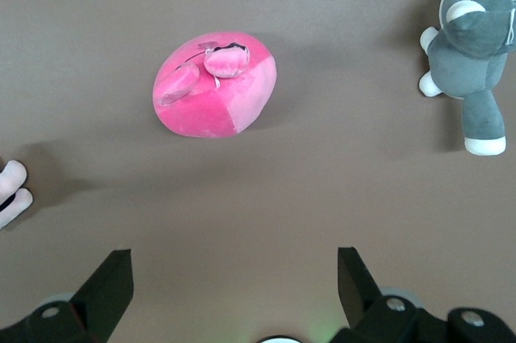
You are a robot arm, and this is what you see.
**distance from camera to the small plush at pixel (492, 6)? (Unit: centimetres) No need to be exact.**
It's roughly 41 centimetres from the lens.

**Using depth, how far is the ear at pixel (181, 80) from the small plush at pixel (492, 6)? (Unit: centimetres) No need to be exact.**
Roughly 37 centimetres.

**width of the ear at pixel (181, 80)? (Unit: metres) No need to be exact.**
My estimate is 0.03 metres.

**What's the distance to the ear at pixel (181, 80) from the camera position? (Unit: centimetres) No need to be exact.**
Approximately 39 centimetres.

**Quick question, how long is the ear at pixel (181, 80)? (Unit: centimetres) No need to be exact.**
around 6 centimetres

